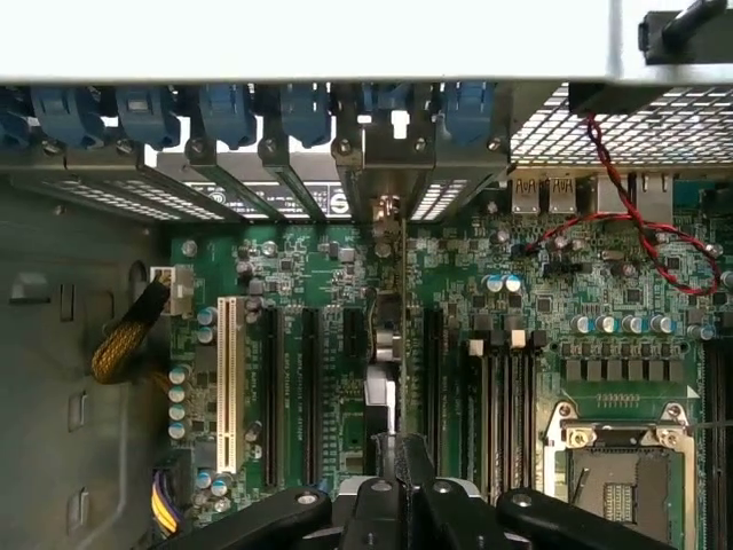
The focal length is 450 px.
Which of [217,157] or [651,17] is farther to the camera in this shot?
[217,157]

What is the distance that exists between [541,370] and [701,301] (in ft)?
0.293

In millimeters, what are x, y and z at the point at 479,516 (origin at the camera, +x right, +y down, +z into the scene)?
(22, 45, 85)

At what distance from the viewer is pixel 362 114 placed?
0.403 feet

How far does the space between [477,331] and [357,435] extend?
0.267ft

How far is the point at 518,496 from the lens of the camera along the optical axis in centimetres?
9.1

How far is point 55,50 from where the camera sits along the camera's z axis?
82mm

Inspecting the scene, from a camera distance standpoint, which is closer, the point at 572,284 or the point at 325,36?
the point at 325,36

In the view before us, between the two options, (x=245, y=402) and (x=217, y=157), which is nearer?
(x=217, y=157)

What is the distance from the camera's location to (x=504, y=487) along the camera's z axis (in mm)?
227

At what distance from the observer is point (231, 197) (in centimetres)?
18.3

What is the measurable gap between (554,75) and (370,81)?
3.4 cm

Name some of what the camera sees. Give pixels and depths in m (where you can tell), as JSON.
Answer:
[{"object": "gpu", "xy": [384, 345]}, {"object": "green motherboard", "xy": [458, 345], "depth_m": 0.232}]

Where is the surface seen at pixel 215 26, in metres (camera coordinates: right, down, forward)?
(-0.027, -0.046, 0.082)

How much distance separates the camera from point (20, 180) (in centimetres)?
13.3

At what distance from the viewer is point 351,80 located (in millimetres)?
83

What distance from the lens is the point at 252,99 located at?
11.8 cm

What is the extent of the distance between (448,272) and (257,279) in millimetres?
99
